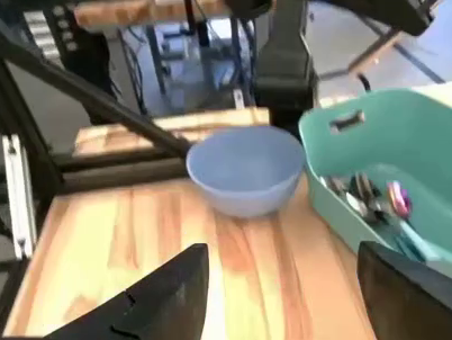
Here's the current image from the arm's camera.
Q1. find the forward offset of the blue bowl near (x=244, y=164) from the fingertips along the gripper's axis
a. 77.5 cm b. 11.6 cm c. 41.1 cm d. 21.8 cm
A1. c

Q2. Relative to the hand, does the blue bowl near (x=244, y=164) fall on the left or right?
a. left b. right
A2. a

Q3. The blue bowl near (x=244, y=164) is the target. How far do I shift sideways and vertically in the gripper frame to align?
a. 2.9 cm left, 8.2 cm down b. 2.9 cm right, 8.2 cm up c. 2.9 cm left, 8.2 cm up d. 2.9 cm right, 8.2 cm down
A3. a

